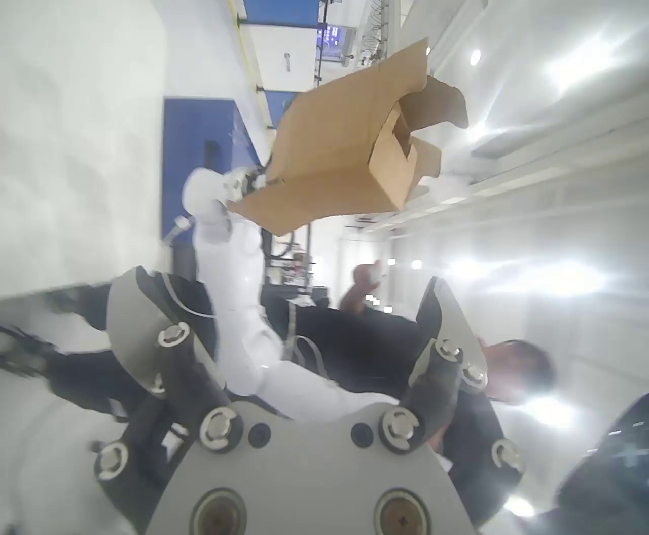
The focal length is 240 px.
> Need the closer of the spot at (255, 88) and the spot at (509, 216) to the camera. Reply in plain English.
The spot at (255, 88) is nearer the lens.
> please estimate depth for the spot at (380, 29)
I need it in cm. Reply in plain English.
The depth is 498 cm.
> Estimate the distance that separates the spot at (509, 216) and the spot at (95, 30). I need it in cm. Reply in plain English.
Best guess: 725 cm.
> The spot at (95, 30) — depth (cm)? Reply in plain English.
34 cm or so.
> What depth does the camera see the spot at (329, 106) at (cm)? Reply in plain English.
Around 19 cm.
> What distance is the spot at (67, 365) from the camera at (cm)? Reply in plain English.
Looks like 71 cm.
